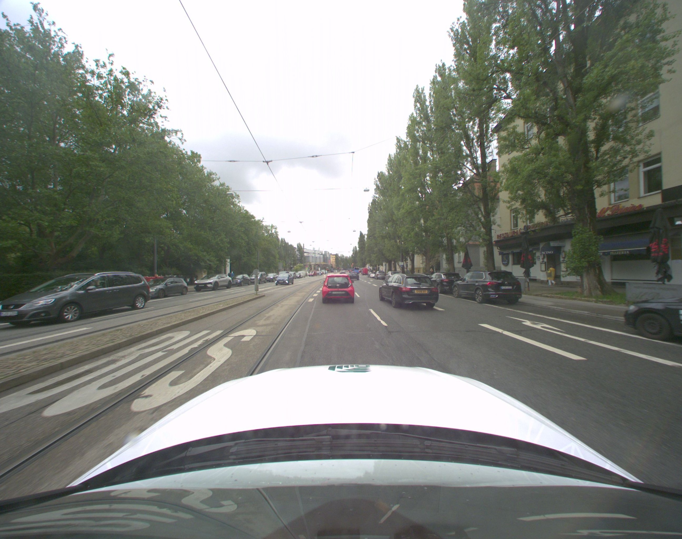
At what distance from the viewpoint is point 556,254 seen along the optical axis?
21564 millimetres

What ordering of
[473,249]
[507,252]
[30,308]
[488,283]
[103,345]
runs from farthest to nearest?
[473,249]
[507,252]
[488,283]
[30,308]
[103,345]

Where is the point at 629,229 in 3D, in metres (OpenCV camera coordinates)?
(18.15, -2.40, 16.30)

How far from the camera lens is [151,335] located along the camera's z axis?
631 centimetres

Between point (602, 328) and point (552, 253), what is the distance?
16503 mm

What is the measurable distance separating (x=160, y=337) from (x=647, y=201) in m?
25.2

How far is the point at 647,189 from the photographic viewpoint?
1808 centimetres

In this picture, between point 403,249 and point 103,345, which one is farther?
point 403,249

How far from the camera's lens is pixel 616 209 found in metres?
16.2

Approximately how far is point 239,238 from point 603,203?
48.6 m

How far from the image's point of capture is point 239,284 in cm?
3270

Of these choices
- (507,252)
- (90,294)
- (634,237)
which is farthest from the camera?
(507,252)

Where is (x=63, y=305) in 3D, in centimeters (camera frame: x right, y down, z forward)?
(-954, 125, 861)

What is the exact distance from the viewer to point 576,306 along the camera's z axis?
10575mm

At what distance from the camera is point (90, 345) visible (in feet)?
16.4

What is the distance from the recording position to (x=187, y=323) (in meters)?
7.72

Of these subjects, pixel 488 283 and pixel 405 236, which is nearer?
pixel 488 283

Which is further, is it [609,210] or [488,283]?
[609,210]

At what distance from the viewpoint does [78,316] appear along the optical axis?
9030 millimetres

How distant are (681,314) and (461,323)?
4.29 meters

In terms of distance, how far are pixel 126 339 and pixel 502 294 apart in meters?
13.5

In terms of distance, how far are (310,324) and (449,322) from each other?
13.7ft

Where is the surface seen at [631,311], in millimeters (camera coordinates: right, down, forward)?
(7022, 1060, 6282)
